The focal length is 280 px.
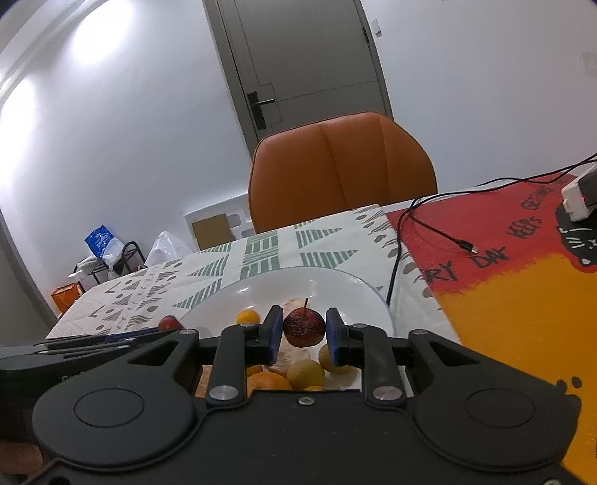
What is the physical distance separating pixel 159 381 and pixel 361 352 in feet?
0.215

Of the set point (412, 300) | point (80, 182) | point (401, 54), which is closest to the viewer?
point (412, 300)

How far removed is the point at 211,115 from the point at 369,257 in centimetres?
150.5

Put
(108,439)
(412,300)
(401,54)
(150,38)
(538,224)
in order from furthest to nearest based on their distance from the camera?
(150,38) > (401,54) > (538,224) > (412,300) > (108,439)

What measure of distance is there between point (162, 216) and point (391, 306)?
5.909 feet

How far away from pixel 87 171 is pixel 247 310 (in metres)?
2.041

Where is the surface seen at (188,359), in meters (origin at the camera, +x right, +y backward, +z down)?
(-0.035, -0.073, 0.034)

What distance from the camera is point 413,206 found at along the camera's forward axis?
1.422ft

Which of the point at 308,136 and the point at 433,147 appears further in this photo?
the point at 433,147

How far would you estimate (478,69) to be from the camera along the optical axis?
61.4 cm

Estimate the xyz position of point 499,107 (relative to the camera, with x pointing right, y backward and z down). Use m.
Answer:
(0.575, -0.604, -0.414)

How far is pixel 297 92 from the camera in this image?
141.9 cm

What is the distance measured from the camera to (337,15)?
1.210m

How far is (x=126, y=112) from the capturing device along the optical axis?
53.53 inches

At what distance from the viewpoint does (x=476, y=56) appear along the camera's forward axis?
0.588 metres

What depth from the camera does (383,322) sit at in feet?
0.623

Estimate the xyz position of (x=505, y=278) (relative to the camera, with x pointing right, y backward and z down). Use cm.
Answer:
(20.6, -23.5, 3.4)

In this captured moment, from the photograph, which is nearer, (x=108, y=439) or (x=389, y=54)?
(x=108, y=439)

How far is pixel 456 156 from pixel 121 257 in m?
2.061

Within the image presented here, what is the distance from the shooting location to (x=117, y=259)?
1.601 m

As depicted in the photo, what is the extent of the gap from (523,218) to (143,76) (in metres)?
1.936

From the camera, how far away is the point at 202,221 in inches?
65.50

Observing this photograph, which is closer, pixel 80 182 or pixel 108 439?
pixel 108 439
